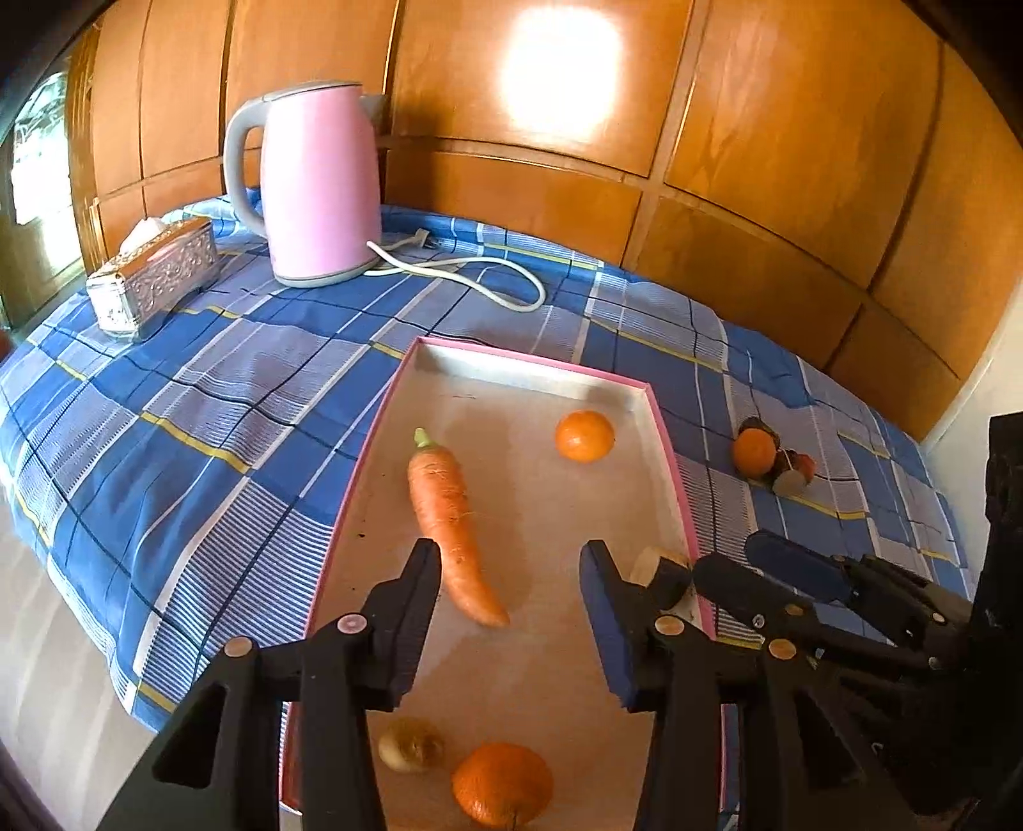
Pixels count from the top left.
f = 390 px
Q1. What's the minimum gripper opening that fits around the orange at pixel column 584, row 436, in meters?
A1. ~0.040 meters

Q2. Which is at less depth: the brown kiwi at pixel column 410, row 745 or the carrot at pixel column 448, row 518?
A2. the brown kiwi

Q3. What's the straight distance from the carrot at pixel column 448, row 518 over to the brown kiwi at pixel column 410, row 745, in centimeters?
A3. ~10.7 centimeters

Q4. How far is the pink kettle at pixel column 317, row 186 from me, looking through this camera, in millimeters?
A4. ~303 millimeters

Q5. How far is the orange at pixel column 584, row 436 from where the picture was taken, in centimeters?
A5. ~24.5 centimeters

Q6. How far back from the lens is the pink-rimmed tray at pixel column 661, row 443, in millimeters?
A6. ~256 millimeters

